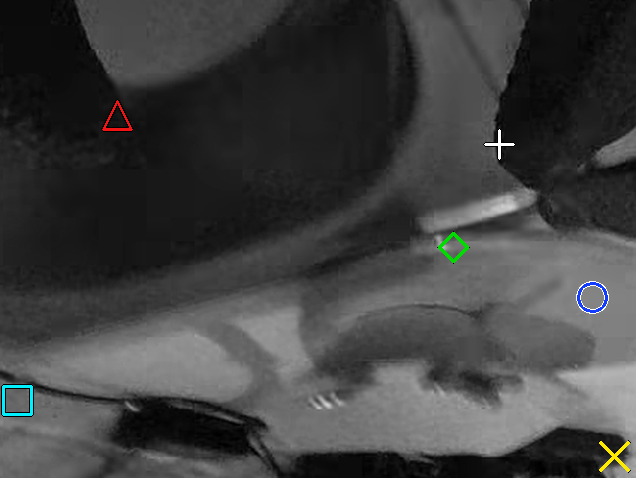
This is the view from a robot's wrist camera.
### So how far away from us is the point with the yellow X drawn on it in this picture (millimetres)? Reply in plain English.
That's 676 millimetres.

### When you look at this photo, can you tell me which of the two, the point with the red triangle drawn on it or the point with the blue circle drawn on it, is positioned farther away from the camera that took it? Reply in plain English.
The more distant is the point with the blue circle drawn on it.

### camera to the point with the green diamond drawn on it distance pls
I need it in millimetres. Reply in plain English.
Roughly 313 millimetres.

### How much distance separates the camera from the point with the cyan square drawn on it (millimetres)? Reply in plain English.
Roughly 509 millimetres from the viewpoint.

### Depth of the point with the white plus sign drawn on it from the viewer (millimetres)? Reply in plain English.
99 millimetres or so.

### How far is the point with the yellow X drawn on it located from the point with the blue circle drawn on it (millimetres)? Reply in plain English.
About 404 millimetres, straight-line.

